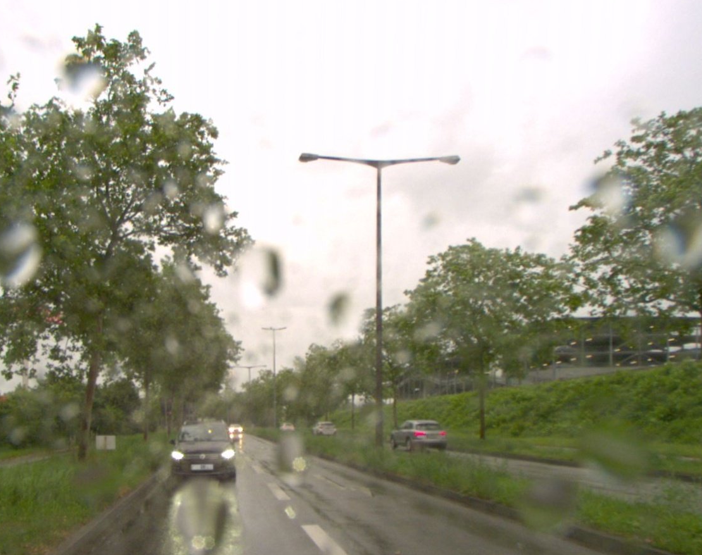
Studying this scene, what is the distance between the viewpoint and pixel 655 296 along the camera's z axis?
21.4 metres

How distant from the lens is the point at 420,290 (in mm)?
34083

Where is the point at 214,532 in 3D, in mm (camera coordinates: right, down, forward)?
(-1984, 3695, 7792)

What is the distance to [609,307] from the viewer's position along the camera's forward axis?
2300cm

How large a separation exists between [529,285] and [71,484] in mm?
26729

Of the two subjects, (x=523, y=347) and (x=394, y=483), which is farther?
(x=523, y=347)

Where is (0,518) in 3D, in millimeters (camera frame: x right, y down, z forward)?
(-5306, 3512, 7348)

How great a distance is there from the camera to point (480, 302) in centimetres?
3278

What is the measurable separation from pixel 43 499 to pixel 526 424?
47.2 m

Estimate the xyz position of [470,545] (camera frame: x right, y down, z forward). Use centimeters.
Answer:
(153, 340, 735)

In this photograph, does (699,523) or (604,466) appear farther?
(604,466)

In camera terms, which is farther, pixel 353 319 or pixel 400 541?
pixel 353 319

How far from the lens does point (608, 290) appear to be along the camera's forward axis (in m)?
23.7

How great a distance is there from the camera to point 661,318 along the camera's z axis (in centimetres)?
2217

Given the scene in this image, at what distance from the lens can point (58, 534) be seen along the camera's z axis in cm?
679

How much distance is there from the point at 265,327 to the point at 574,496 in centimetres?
4507

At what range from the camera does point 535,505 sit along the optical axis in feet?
28.4

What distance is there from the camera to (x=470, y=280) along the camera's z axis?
36116 millimetres

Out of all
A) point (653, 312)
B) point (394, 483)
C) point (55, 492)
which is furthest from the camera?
point (653, 312)

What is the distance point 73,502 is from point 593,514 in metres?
7.75

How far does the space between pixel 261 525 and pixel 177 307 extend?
20.3 metres

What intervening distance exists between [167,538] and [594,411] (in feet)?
149

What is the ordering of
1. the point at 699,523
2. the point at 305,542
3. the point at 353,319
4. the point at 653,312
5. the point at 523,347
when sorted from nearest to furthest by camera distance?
1. the point at 305,542
2. the point at 699,523
3. the point at 653,312
4. the point at 523,347
5. the point at 353,319
